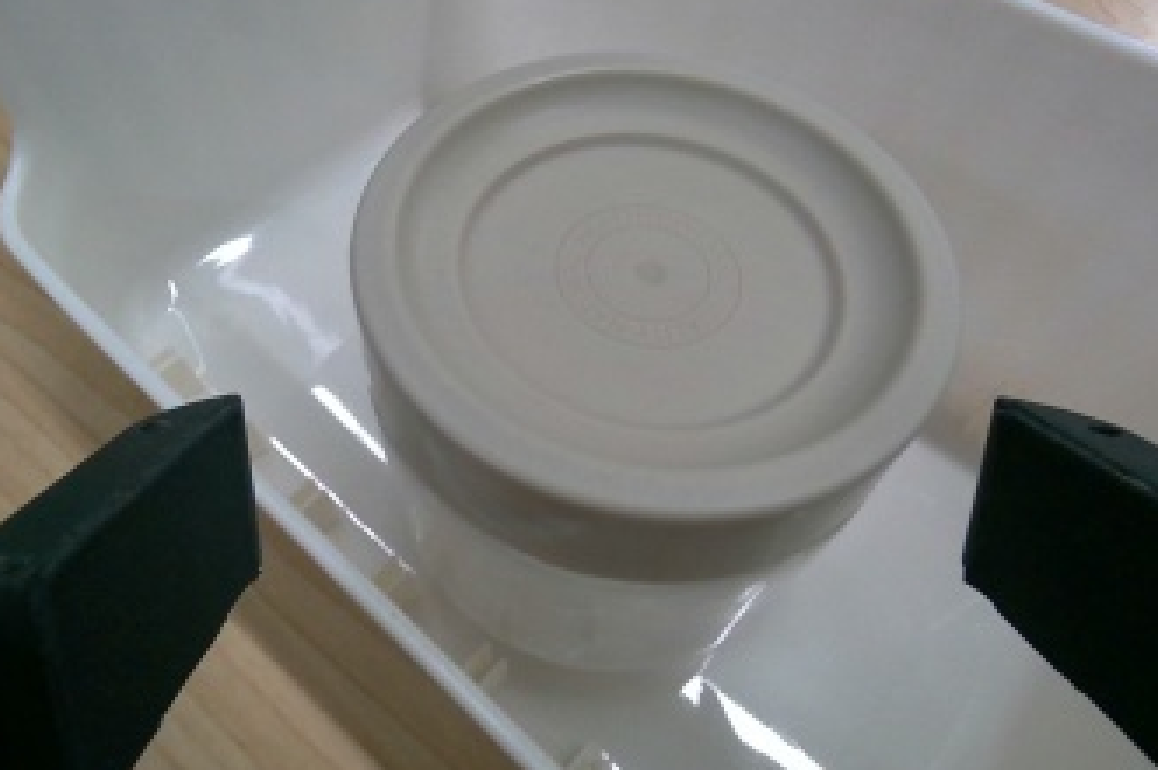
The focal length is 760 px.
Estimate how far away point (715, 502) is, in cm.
8.0
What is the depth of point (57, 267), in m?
0.162
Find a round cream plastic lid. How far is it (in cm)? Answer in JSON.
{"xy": [652, 267], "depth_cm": 10.3}
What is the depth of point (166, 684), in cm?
7.2
